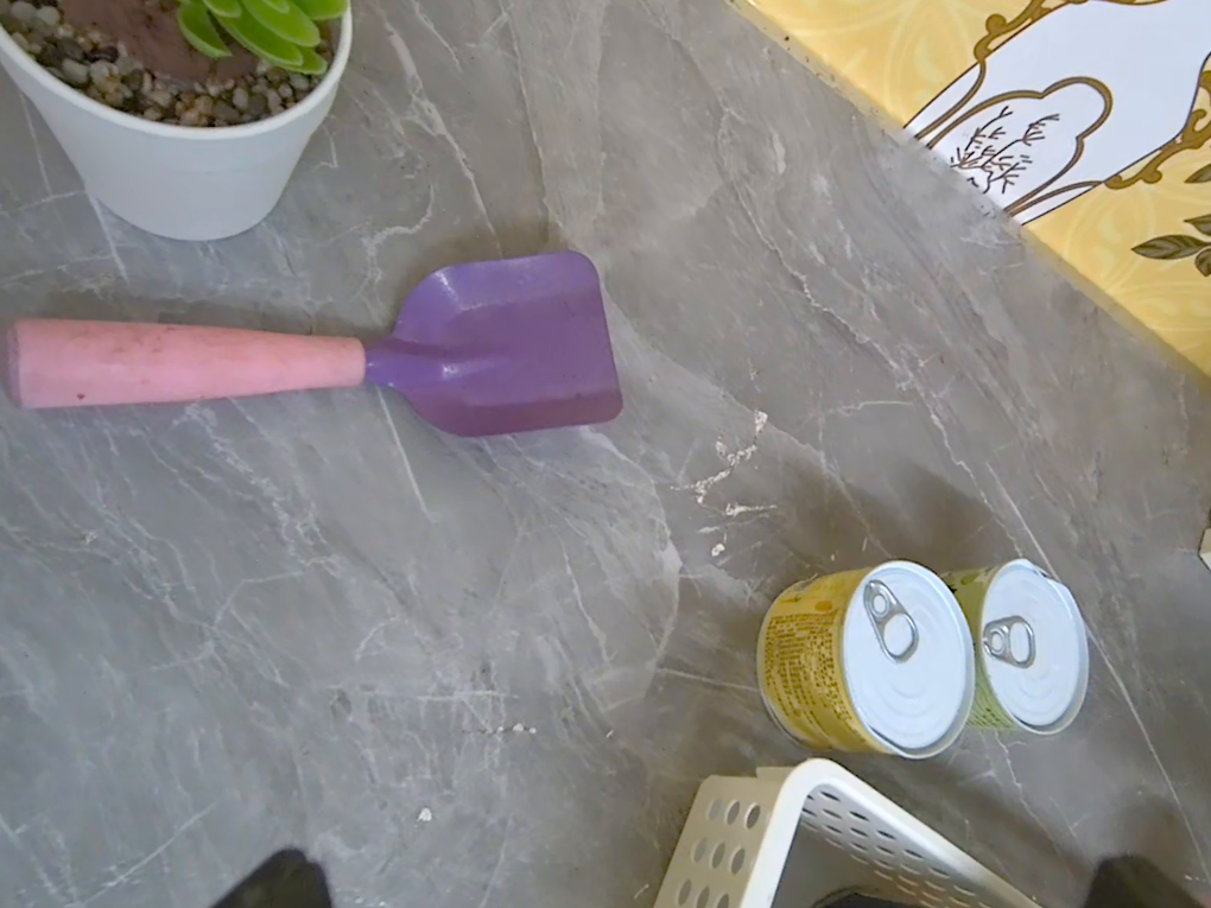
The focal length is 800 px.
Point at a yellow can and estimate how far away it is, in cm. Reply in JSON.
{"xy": [867, 640], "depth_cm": 32.7}
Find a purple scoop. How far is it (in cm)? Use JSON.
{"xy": [494, 354], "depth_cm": 32.5}
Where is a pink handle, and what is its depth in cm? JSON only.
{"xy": [67, 363], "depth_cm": 23.6}
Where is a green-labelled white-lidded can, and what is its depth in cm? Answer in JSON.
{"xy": [1033, 655], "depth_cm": 37.4}
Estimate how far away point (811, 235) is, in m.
0.452
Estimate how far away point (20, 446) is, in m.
0.251
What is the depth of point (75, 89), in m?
0.215
